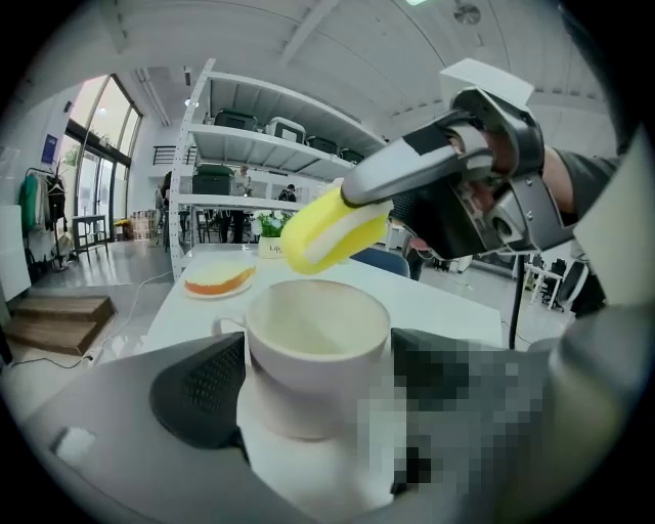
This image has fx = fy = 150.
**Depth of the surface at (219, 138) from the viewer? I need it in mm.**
~710 mm.

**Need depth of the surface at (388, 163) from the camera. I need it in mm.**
~80 mm.

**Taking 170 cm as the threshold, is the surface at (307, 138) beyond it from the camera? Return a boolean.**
False

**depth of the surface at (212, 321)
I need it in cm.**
~17.7 cm.

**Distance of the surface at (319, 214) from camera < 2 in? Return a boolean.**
False

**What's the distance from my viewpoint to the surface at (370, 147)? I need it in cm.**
~147.5 cm.

